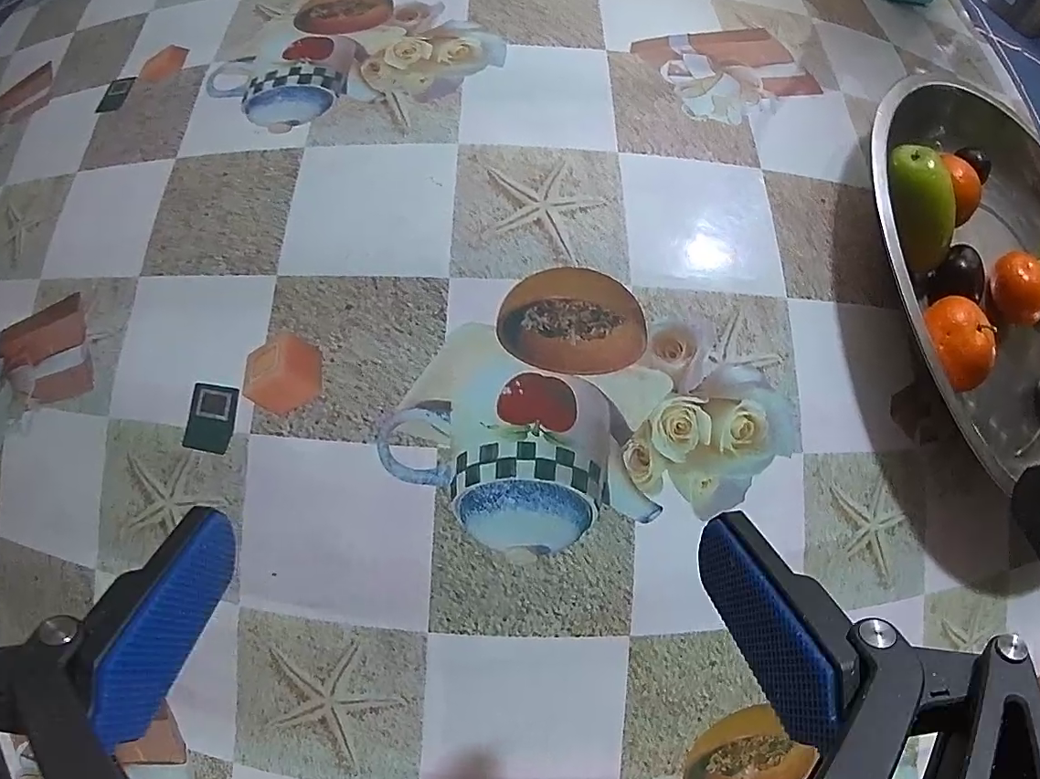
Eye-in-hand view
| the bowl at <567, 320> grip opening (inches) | 2.1 |
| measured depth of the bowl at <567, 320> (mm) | 199 |
